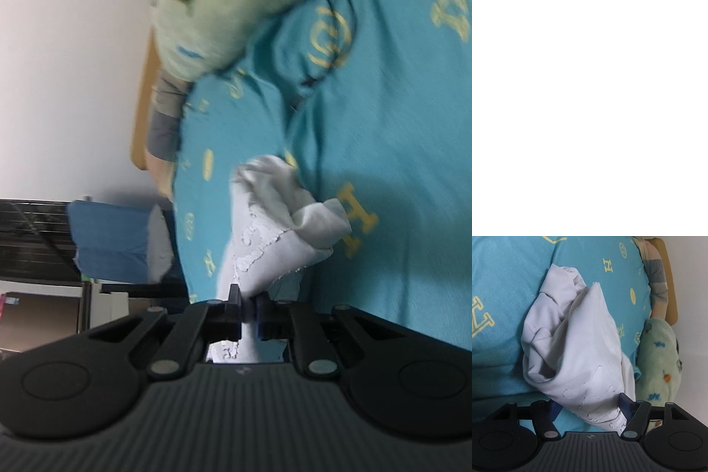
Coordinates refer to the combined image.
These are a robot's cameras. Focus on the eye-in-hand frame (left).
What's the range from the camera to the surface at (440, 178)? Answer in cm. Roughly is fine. 13 centimeters
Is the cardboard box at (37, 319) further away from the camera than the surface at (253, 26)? Yes
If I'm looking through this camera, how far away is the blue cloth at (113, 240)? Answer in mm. 1476 millimeters
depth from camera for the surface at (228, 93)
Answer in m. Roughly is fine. 0.50 meters
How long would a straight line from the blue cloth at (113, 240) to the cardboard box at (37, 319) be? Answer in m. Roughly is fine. 1.15 meters
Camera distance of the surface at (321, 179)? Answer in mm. 242 millimeters
